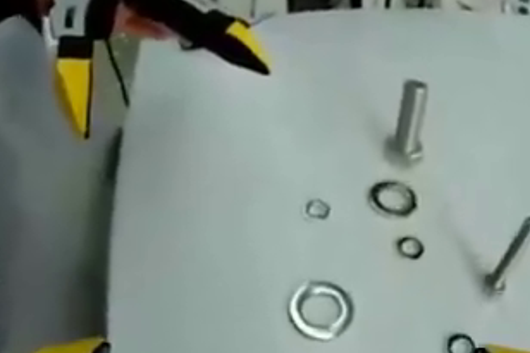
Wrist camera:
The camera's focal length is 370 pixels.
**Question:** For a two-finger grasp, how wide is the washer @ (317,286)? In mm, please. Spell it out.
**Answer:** Thirty-four millimetres

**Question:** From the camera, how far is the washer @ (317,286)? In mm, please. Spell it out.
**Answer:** Two hundred five millimetres

